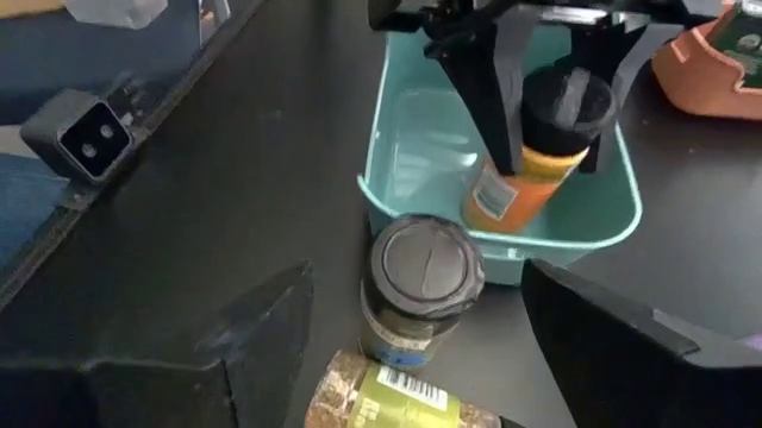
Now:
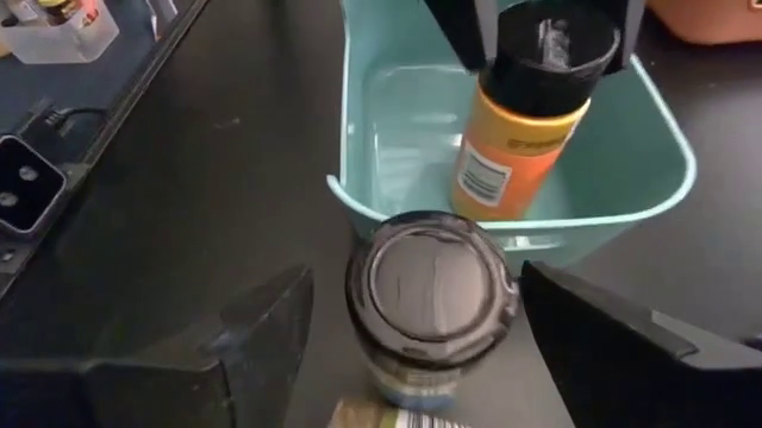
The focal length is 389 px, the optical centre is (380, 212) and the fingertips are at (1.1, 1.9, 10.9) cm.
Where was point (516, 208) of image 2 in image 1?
[515, 225]
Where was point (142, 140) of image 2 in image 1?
[195, 117]
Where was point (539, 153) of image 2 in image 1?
[542, 183]
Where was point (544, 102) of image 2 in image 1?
[552, 145]
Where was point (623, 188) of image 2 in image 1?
[589, 222]
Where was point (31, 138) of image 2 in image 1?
[112, 103]
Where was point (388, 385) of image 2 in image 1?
[381, 337]
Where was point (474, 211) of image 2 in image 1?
[481, 221]
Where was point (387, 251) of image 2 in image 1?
[397, 239]
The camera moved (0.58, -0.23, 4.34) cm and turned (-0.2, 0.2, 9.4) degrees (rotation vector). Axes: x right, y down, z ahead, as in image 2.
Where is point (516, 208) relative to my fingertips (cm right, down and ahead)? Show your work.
In image 1: (515, 225)
Lens distortion: small
With the camera's turn undone = (515, 225) rotated by (0.2, -0.2, -9.4) degrees = (514, 202)
Parallax in y = 202 − 208 = -6 px, too small to triangulate
Depth ≈ 20.0 cm
Right of the camera = (x − centre x) × depth / focal length = (516 − 380) × 20.0 / 389 = 7.0 cm
Down from the camera = (y − centre y) × depth / focal length = (208 − 212) × 20.0 / 389 = -0.2 cm
Offset = (right, down, depth) − fingertips = (7.0, -0.2, 20.0) − (1.1, 1.9, 10.9) = (5.9, -2.1, 9.1) cm
Is that point where the fingertips would close? no
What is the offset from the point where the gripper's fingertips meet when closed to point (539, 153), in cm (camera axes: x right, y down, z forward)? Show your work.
In image 1: (542, 183)
Lens distortion: small
With the camera's turn undone = (542, 183) rotated by (0.2, -0.2, -9.4) degrees = (533, 156)
Parallax in x = 533 − 539 = -6 px, too small to triangulate
Depth ≈ 16.5 cm
Right of the camera = (x − centre x) × depth / focal length = (539 − 380) × 16.5 / 389 = 6.7 cm
Down from the camera = (y − centre y) × depth / focal length = (153 − 212) × 16.5 / 389 = -2.5 cm
Offset = (right, down, depth) − fingertips = (6.7, -2.5, 16.5) − (1.1, 1.9, 10.9) = (5.6, -4.4, 5.6) cm
Is that point where the fingertips would close? no
